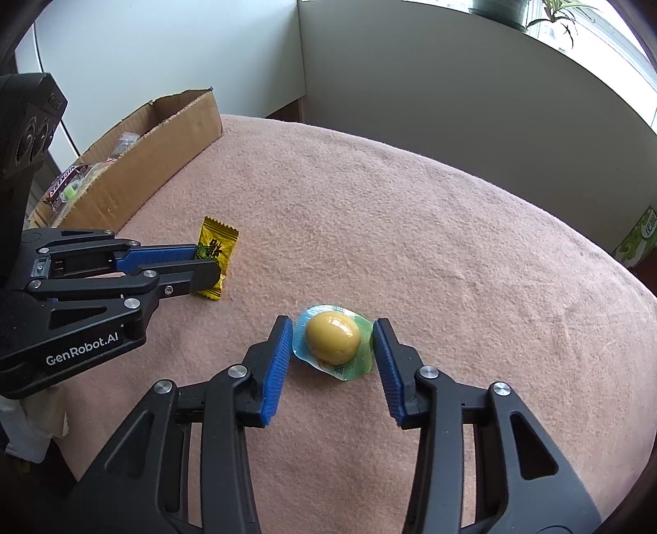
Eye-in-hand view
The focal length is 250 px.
Does the right side of the frame lie nearer to the cardboard box located at (176, 127) than the left side does?
=> no
Suppose I flip the picture like a mirror. Where does the cracker packet located at (217, 240) land relative to the golden egg-shaped snack: left or right?
=> right
To set a cup down as far from the cracker packet located at (217, 240) as possible, which side of the image should it go on, right or left?
=> right
Suppose a haze effect is added that grows stronger toward the top of the picture; which of the golden egg-shaped snack or the cracker packet located at (217, 240) looks hazier?
=> the cracker packet
